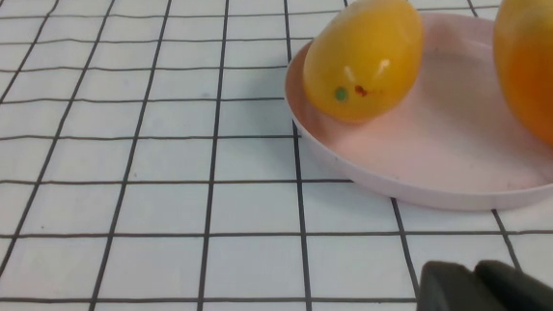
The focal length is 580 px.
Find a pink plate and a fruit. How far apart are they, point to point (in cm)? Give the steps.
Pink plate: pixel (451, 149), depth: about 32.8 cm
Fruit: pixel (363, 62), depth: about 29.8 cm
Offset in the image plane: about 7.0 cm
Depth offset = 32.8 - 29.8 = 3.0 cm
Distance = sqrt(offset in the image plane^2 + depth offset^2) = sqrt(7.0^2 + 3.0^2) = 7.6 cm
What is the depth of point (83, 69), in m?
0.413
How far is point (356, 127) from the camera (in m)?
0.346
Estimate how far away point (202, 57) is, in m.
0.419
